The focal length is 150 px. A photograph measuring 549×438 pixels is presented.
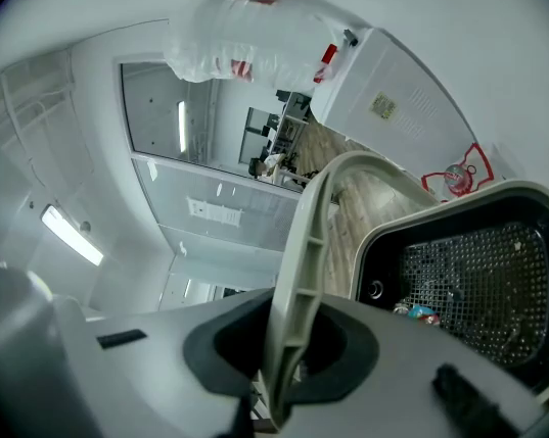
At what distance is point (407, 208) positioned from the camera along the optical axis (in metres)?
0.824

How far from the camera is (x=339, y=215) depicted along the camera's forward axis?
1.634m

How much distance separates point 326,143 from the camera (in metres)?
2.402

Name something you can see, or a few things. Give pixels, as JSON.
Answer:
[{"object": "bin", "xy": [488, 279]}]

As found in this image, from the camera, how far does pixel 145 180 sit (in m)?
1.551

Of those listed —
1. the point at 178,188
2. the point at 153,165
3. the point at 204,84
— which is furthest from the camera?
the point at 204,84

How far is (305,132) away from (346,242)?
382.6 cm

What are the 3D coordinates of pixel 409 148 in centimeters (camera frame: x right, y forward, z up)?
(42.9, 36.1, 22.5)

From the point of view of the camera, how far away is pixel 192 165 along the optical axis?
4.609 ft

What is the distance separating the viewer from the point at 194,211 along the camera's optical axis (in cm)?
194.2

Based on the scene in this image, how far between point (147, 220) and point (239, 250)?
5.469 feet

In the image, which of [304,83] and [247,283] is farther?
[247,283]

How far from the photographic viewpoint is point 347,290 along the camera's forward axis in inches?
48.61

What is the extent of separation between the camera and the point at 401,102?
0.267 m

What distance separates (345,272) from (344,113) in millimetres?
1360

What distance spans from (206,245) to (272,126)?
384.4 cm

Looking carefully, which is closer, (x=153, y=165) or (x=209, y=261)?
(x=153, y=165)

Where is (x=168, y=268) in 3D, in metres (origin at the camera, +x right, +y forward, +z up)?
(-2.374, 3.026, -1.098)
